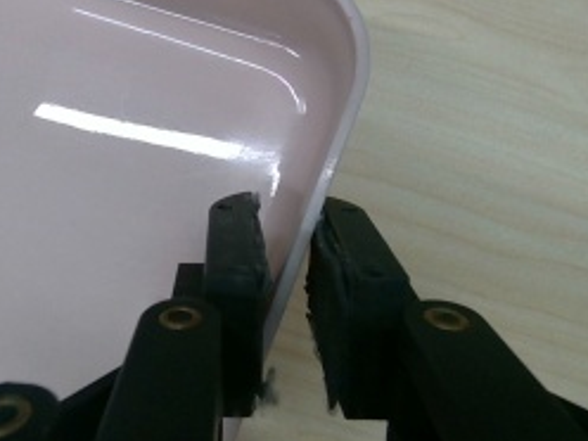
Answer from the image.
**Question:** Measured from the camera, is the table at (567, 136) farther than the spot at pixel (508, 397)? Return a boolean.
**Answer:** true

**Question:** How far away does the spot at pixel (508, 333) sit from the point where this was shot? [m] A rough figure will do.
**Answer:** 0.20 m

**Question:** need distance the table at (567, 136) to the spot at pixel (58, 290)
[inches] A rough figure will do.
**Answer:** 8 in

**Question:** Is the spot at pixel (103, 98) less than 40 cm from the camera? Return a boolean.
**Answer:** true

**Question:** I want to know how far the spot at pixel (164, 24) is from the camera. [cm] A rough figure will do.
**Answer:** 17 cm

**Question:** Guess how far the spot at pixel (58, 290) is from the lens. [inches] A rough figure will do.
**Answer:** 7 in

